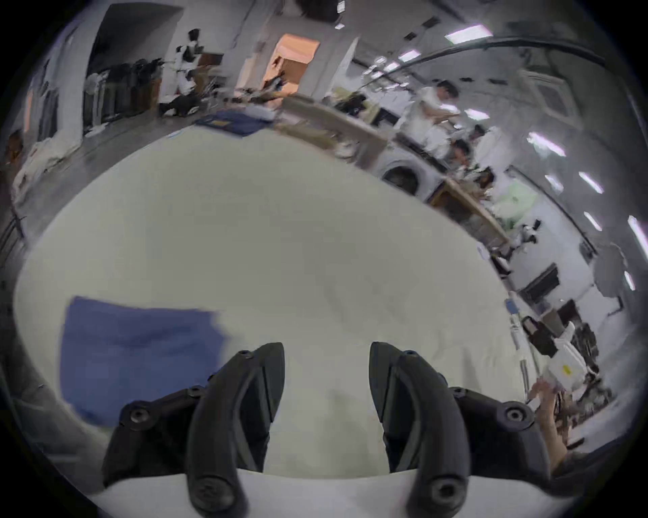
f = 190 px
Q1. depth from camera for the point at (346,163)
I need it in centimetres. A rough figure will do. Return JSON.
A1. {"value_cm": 90}

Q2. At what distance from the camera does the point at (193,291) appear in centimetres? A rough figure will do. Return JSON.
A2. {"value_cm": 23}

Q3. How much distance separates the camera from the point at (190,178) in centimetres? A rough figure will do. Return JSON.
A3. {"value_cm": 35}

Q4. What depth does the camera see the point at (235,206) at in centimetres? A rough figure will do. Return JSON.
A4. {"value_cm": 36}

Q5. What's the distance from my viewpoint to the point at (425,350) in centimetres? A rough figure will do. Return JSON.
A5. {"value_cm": 33}

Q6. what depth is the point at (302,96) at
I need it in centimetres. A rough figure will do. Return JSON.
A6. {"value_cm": 119}

